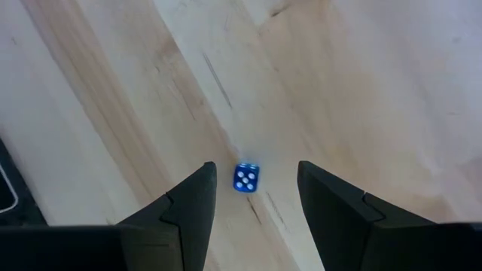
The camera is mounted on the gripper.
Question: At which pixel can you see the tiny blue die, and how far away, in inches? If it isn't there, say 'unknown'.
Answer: (246, 178), 5.4 in

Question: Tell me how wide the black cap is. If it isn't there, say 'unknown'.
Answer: unknown

